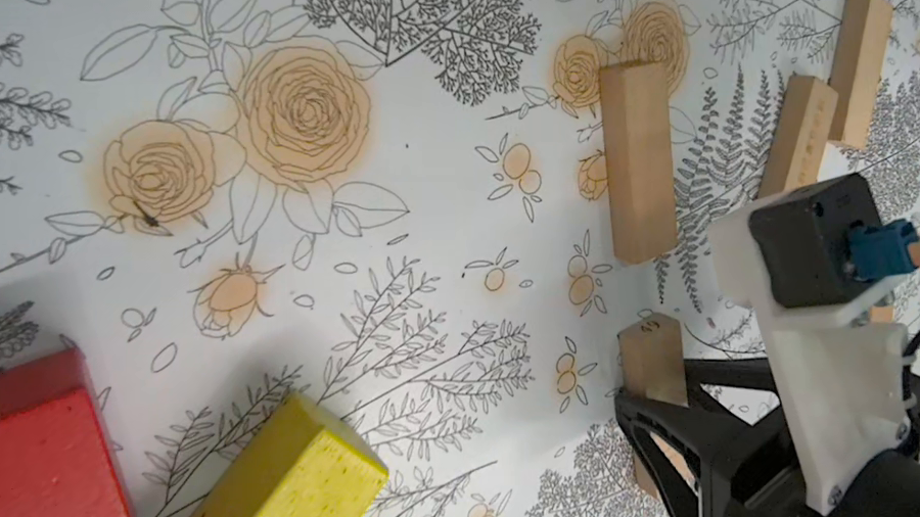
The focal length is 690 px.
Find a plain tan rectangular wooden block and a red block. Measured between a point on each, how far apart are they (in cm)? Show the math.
Plain tan rectangular wooden block: pixel (631, 82), depth: about 26.5 cm
Red block: pixel (17, 431), depth: about 15.1 cm
Gap across the image: about 17.2 cm
Depth gap = 26.5 - 15.1 = 11.4 cm
Distance = sqrt(gap across the image^2 + depth gap^2) = sqrt(17.2^2 + 11.4^2) = 20.6 cm
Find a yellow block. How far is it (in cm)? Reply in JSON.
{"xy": [290, 499], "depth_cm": 19.1}
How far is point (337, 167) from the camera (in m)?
0.216
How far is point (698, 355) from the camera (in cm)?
33.6
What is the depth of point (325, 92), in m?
0.210
